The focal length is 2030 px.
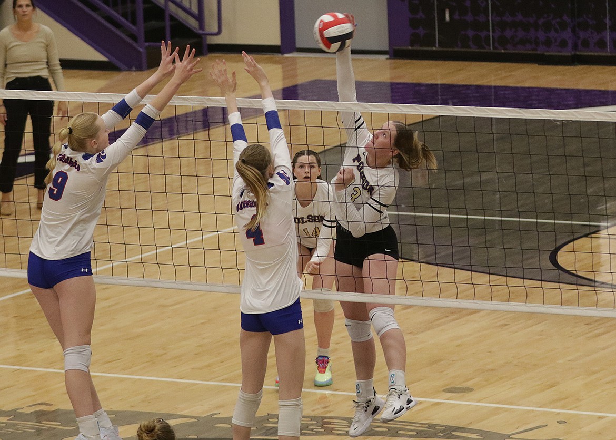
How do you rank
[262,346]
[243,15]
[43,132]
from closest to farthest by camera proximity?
[262,346] < [43,132] < [243,15]

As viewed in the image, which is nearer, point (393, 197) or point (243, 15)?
point (393, 197)

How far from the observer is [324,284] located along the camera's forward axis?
39.4 feet

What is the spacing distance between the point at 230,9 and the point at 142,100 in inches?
1168

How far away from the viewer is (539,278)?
52.3ft

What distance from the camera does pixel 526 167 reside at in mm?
22500

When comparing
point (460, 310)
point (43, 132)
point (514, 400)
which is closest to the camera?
point (514, 400)

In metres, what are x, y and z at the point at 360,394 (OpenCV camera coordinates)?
(0.29, 0.94, 10.98)

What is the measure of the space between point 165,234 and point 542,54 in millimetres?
18438

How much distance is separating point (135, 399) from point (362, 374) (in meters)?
1.76

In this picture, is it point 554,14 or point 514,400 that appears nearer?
point 514,400

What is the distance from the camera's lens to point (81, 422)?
33.0 ft

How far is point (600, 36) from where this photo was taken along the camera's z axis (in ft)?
115

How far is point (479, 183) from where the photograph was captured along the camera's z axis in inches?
859

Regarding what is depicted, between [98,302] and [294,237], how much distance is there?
20.8 ft

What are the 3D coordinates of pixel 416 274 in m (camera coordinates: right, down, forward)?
(0.88, 0.44, 16.39)

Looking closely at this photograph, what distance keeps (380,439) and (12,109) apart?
927 centimetres

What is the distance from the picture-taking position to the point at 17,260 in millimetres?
17359

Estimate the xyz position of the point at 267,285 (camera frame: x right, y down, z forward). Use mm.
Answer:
(-190, 304, 9461)

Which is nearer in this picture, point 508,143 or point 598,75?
point 508,143

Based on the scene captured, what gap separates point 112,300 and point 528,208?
5.42 m

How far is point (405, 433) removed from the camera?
11.0 metres

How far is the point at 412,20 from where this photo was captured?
38062mm
